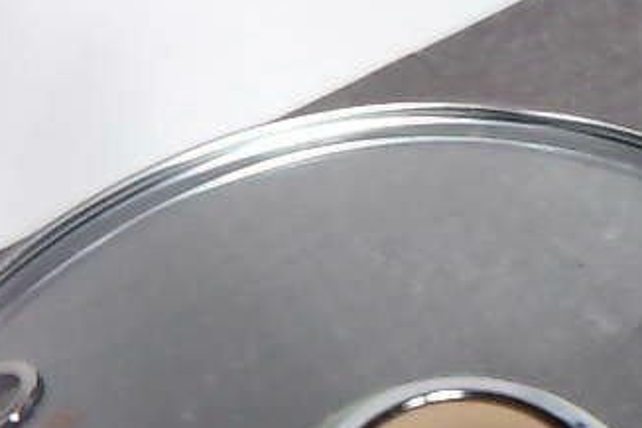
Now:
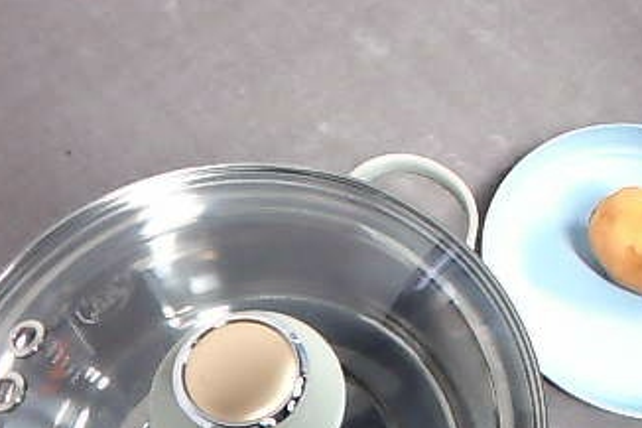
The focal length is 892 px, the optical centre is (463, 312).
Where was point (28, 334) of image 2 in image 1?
out of view
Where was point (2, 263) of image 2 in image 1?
out of view
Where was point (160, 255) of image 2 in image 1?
out of view
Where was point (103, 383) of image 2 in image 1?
out of view
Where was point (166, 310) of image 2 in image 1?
out of view
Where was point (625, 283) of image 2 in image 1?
out of view
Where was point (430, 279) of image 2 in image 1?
out of view
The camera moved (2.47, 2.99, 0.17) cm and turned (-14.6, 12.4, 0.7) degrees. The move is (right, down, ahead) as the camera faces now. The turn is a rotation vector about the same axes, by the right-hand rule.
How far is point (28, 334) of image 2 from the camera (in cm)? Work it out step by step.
Same point in image 1: out of view, so can't triangulate
Depth ~ 37.2 cm
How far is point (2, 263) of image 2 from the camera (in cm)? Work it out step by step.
Same point in image 1: out of view, so can't triangulate
Depth ~ 52.2 cm
